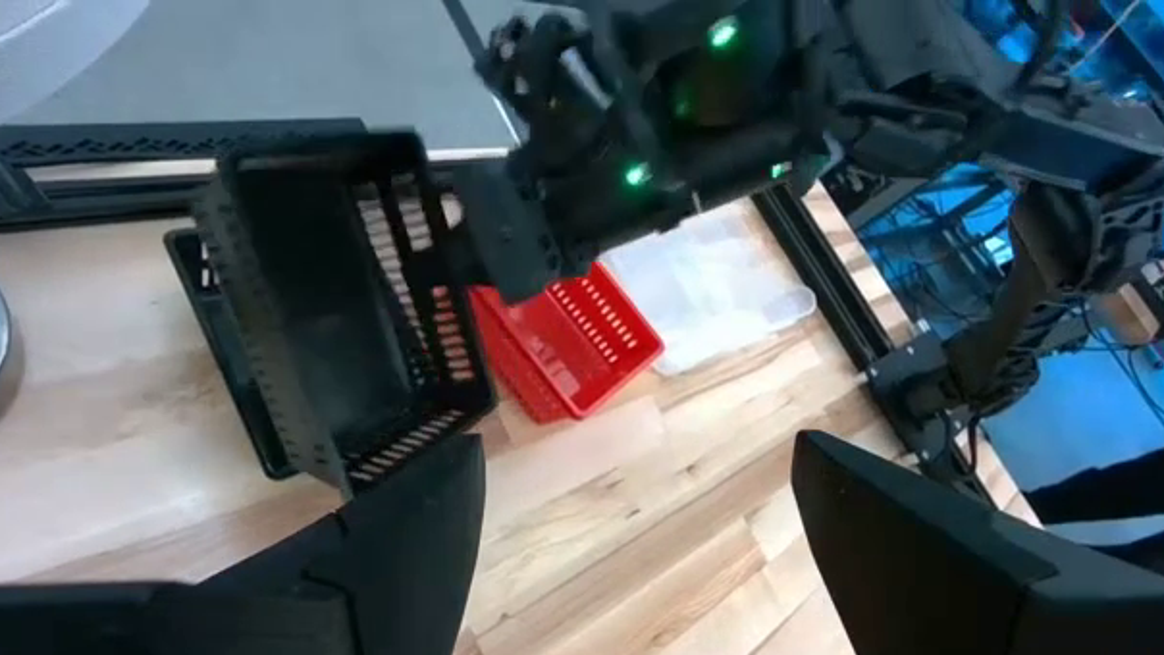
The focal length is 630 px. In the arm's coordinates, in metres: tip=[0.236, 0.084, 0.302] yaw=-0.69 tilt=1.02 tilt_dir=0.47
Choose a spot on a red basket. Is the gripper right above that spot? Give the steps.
Red basket: at (573, 340)
Spot straight below the gripper: (287, 645)
Gap right in the image: about 0.168 m
Gap up in the image: about 0.244 m
Image right, in the arm's axes = (cos(yaw), sin(yaw)) = (cos(-0.69), sin(-0.69)) = (0.771, -0.637)
Image up, in the arm's axes = (-sin(yaw), cos(yaw)) = (0.637, 0.771)
Move = gap right * image right + gap up * image up = 0.168 * (0.771, -0.637) + 0.244 * (0.637, 0.771) = (0.285, 0.081) m
Target = tip + move = (0.236, 0.084) + (0.285, 0.081) = (0.521, 0.165) m
Length of the move = sqrt(0.285^2 + 0.081^2) = 0.296 m
Lined up (within 0.02 m)? 0.296 >= 0.02, so no
